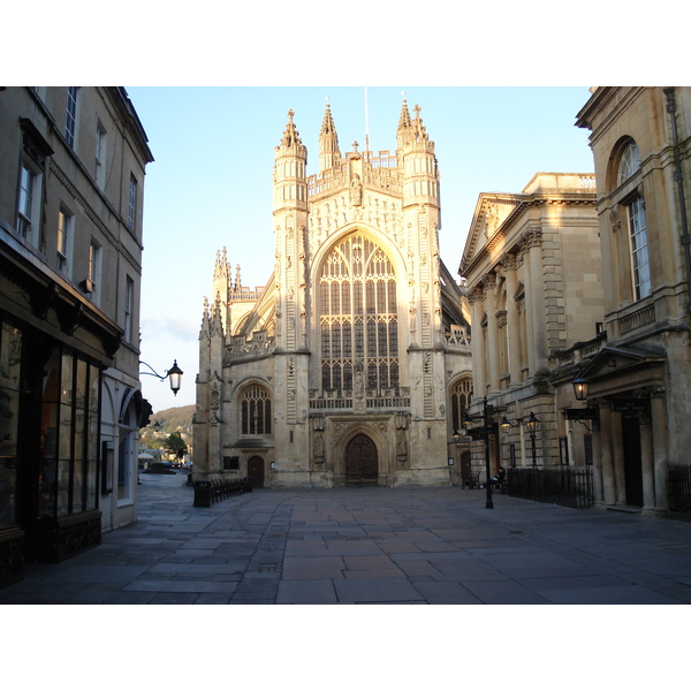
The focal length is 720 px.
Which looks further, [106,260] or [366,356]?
[366,356]

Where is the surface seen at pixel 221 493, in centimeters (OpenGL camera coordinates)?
(-515, -615, -3006)

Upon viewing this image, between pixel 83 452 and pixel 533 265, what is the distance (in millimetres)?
19781

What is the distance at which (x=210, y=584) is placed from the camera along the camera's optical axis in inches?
358

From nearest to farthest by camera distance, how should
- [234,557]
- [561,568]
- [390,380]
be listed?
1. [561,568]
2. [234,557]
3. [390,380]

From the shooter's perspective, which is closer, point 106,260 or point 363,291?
point 106,260

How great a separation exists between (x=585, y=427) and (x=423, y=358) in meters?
23.1

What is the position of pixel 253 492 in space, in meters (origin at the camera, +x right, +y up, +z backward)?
(-5.13, -8.22, -40.50)

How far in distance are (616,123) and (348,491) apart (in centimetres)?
2661

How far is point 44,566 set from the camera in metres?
10.5

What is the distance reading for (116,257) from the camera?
57.2 feet

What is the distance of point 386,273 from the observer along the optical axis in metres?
49.3

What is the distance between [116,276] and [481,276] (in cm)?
2116

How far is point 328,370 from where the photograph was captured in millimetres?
48531

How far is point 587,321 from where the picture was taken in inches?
1070

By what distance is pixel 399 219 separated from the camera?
161 feet

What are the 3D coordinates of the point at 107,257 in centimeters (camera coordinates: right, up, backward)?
(-547, 203, -1664)

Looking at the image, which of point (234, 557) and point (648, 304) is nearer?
point (234, 557)

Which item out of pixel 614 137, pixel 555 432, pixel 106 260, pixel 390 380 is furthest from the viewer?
pixel 390 380

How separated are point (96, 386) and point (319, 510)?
11726 mm

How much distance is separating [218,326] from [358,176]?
14099 mm

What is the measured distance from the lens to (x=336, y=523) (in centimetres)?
1841

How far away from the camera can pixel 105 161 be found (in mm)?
16594
